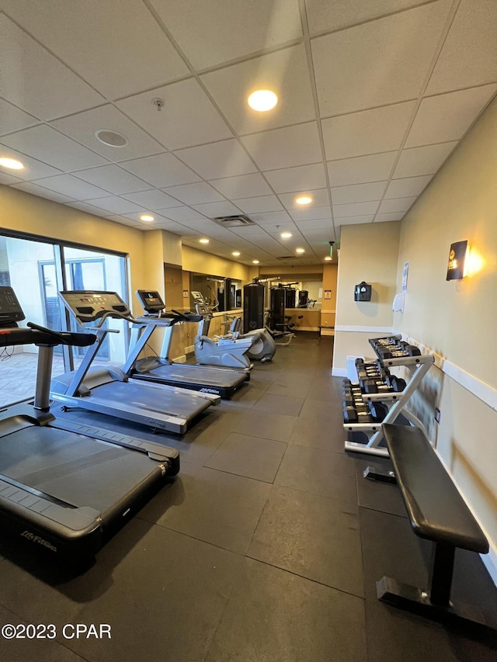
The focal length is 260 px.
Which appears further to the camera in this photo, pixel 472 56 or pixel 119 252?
pixel 119 252

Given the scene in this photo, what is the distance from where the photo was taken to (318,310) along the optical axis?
1078 centimetres

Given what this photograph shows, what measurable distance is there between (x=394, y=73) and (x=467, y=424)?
219cm

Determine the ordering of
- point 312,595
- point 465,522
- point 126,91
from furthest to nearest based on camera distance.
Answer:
1. point 126,91
2. point 312,595
3. point 465,522

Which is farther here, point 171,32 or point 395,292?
point 395,292

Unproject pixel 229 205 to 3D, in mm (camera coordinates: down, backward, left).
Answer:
(-1785, -3699, 270)

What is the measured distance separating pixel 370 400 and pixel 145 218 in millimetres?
4275

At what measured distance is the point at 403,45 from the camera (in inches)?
50.4

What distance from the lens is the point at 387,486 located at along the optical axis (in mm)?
2031

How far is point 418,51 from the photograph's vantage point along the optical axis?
4.31 ft

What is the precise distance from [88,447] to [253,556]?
4.97ft

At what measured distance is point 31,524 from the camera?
4.58ft

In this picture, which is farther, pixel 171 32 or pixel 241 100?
pixel 241 100

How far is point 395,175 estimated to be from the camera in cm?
271

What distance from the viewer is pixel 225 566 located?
1.42m

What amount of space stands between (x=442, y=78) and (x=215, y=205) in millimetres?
2744

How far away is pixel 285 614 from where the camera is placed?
3.97ft

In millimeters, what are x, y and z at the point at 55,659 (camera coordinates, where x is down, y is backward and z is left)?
(1320, -1048, 776)

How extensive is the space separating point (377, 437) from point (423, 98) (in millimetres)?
2586

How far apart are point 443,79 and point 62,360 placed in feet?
20.8

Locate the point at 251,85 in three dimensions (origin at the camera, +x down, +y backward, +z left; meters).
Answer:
(-1.45, -1.54, -0.02)

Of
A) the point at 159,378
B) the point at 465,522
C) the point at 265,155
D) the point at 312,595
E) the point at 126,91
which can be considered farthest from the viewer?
the point at 159,378

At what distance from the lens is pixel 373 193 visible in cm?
320
